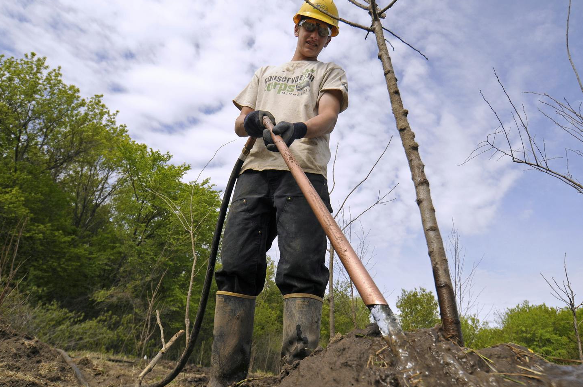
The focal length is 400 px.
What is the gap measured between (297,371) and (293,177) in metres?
1.20

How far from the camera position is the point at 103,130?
75.5 ft

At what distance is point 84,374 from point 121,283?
1641cm

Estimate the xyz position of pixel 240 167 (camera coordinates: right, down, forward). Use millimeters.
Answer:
(-374, -192, 2911)

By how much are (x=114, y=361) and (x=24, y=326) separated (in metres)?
4.17

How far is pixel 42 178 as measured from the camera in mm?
19972

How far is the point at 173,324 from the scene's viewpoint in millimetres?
19914

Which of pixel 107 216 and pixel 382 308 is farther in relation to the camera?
pixel 107 216

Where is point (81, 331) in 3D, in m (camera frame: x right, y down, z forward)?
(-7.56, 4.96, 14.61)

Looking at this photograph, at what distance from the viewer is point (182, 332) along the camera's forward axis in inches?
96.2

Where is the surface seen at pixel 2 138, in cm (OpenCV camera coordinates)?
(-1405, -268, 1953)

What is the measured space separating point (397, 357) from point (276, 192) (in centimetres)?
146

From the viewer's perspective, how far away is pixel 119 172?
22.9 metres

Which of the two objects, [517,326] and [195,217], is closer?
[195,217]

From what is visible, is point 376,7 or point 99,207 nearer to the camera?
point 376,7

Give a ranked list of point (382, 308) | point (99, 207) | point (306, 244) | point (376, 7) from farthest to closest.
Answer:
point (99, 207)
point (376, 7)
point (306, 244)
point (382, 308)

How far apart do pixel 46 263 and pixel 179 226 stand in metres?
6.61

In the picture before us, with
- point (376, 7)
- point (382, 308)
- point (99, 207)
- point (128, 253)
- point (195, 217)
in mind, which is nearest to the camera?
point (382, 308)

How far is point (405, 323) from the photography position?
1648cm

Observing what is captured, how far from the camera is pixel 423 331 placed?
139 centimetres

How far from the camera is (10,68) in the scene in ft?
65.4

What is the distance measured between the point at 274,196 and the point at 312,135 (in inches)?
18.0

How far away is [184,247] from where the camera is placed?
17.5 metres
